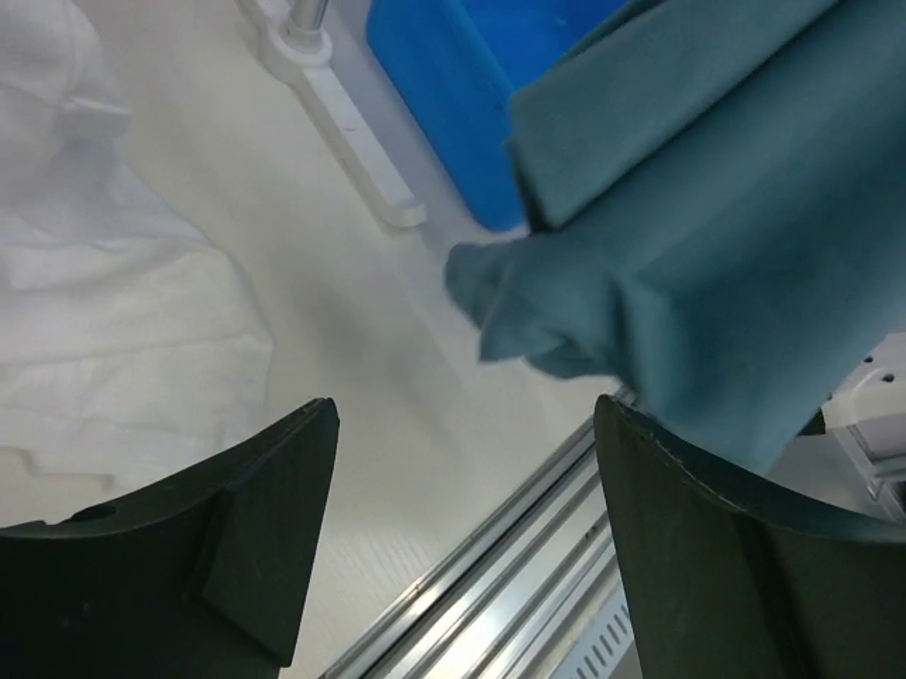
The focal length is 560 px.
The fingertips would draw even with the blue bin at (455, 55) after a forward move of 0.381 m.
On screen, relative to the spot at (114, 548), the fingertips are higher.
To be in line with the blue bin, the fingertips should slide 0.009 m left.
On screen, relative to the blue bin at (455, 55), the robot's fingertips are lower.
